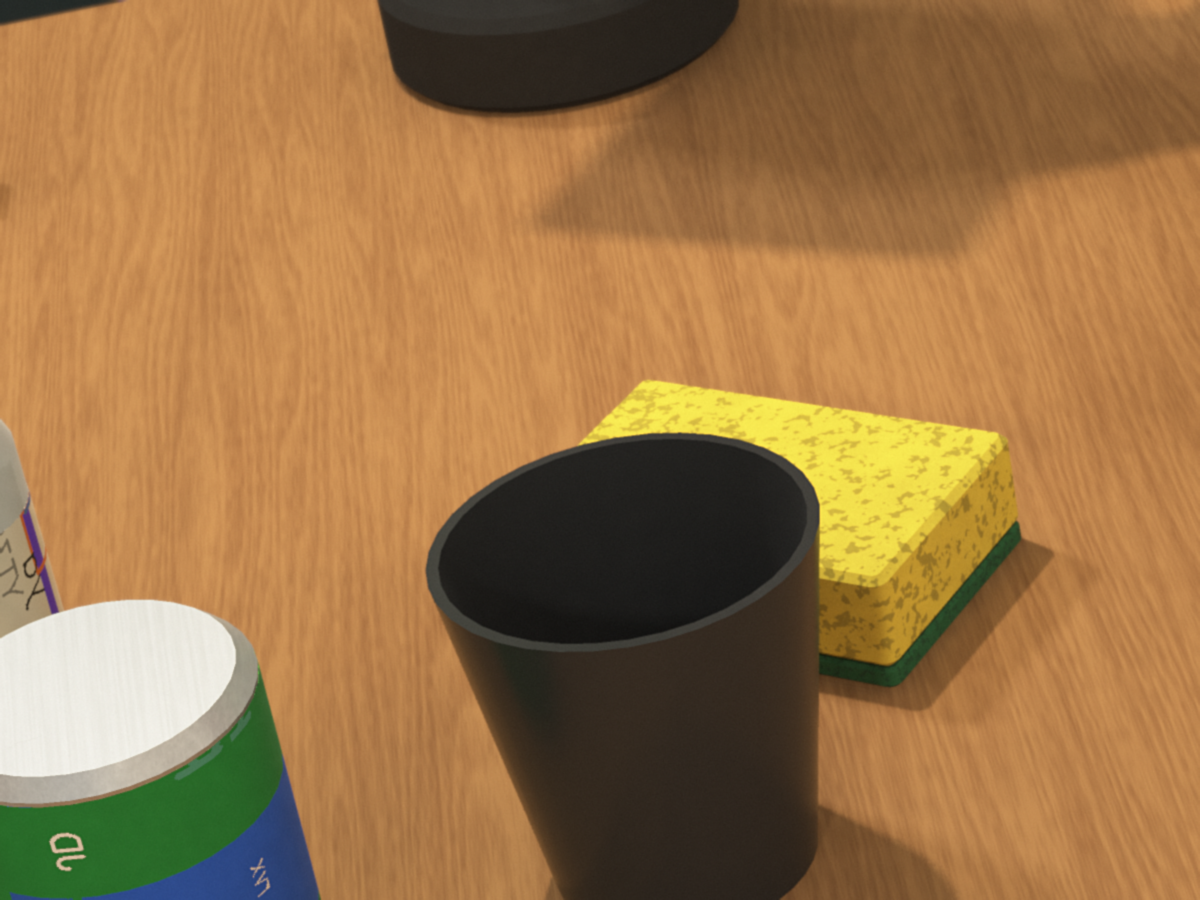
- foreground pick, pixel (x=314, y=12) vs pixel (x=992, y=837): Pixel (x=992, y=837)
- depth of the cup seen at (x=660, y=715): 86cm
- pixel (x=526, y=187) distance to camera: 126cm
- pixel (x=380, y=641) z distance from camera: 104cm
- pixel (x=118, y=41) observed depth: 142cm
